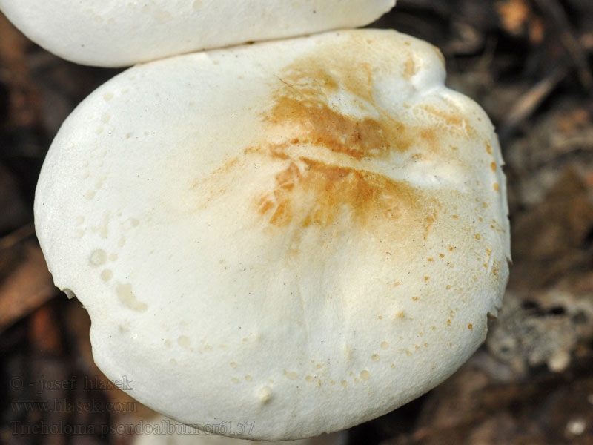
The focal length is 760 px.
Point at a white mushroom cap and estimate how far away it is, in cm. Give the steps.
Location: (279, 230)
Edge pixels: (38, 237), (505, 222)
Size in pixels = sqrt((505 - 38)**2 + (237 - 222)**2) = 467 px
True size ~ 8.0 cm
Distance from the camera = focal length * true size / size in pixels = 760 * 8.0 / 467 = 13.0 cm
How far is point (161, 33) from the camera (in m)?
0.138
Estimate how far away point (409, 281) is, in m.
0.129
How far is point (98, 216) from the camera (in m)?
0.127
